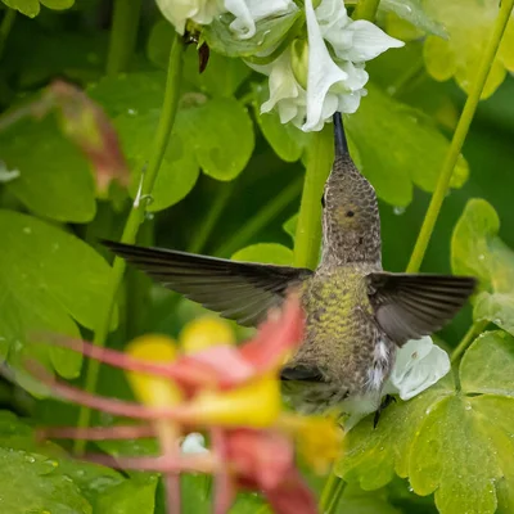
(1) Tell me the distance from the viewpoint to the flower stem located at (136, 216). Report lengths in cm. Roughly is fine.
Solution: It's 38 cm away.
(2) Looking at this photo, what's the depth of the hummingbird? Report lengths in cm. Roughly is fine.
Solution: 38 cm from the camera.
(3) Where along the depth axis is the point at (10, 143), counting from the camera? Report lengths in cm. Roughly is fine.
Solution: 43 cm or so.
